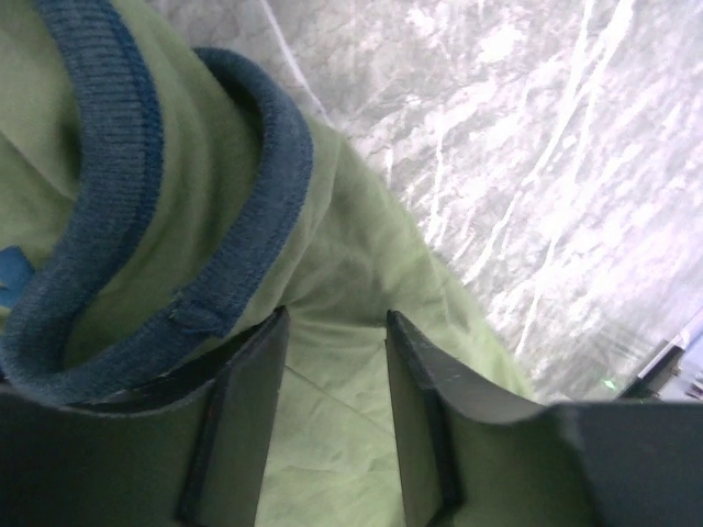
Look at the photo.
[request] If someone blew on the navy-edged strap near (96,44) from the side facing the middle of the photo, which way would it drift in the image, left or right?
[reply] left
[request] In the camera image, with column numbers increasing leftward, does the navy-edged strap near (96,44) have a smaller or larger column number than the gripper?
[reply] larger
